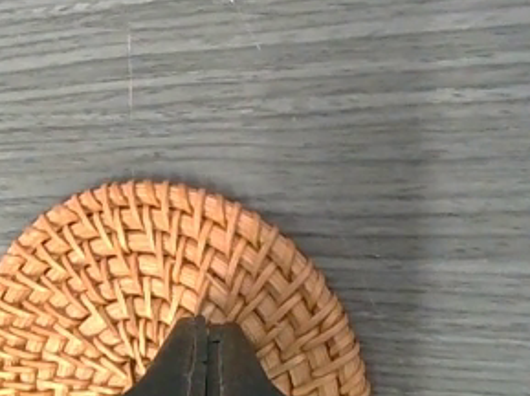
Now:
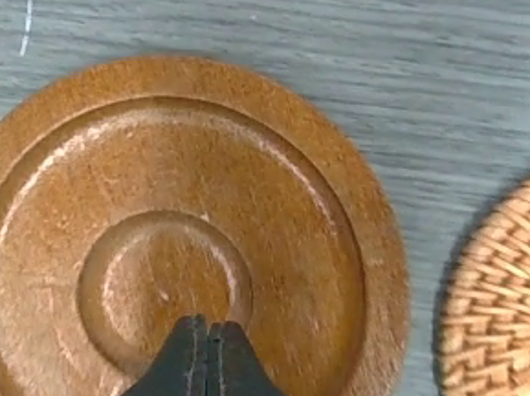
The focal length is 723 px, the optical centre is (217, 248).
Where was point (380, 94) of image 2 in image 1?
out of view
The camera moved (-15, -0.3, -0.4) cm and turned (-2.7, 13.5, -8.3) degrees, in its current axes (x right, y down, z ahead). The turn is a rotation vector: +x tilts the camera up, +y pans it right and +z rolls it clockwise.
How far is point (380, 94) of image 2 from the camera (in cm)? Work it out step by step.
In image 1: out of view, so can't triangulate
Depth ≈ 16.2 cm
